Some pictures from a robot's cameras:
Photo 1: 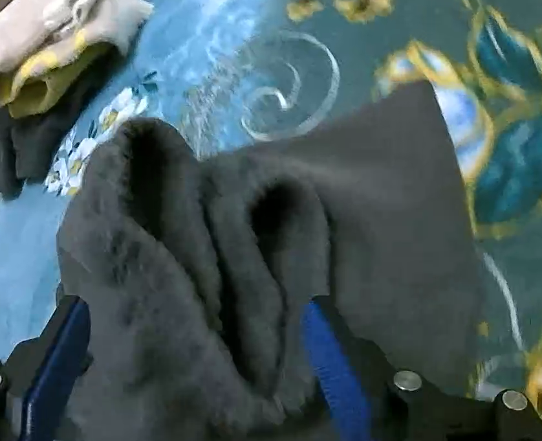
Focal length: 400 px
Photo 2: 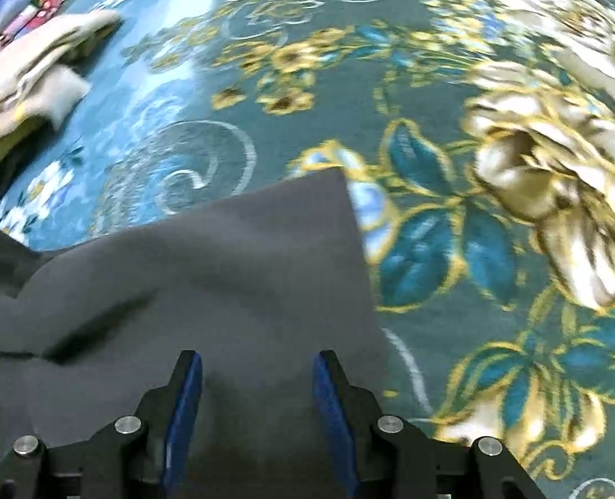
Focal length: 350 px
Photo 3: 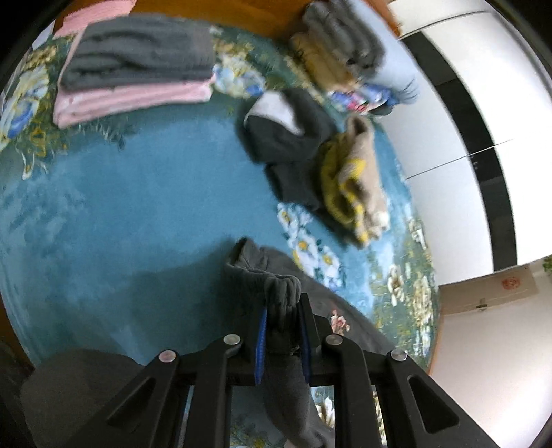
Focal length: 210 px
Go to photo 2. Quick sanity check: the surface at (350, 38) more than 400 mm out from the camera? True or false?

False.

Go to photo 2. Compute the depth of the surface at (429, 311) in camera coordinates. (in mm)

I'd estimate 165 mm.

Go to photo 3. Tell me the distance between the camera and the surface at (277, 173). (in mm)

It's roughly 394 mm from the lens.

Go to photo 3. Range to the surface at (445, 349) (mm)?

Close to 1839 mm.

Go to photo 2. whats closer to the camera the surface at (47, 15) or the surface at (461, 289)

Pretty sure it's the surface at (461, 289).

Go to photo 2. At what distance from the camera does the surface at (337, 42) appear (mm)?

Roughly 260 mm.

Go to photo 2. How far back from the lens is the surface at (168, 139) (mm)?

Around 264 mm.

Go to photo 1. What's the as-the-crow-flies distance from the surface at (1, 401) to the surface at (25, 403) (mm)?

Roughly 6 mm in a straight line.

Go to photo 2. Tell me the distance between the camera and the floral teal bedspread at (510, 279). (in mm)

The floral teal bedspread at (510, 279) sits about 161 mm away.

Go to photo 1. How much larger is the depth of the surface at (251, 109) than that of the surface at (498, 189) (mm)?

Roughly 112 mm farther from the camera.

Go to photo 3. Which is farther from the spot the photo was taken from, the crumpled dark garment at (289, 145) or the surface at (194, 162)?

The crumpled dark garment at (289, 145) is farther.

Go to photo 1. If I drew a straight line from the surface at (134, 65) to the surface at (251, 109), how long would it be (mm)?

That's roughly 220 mm.

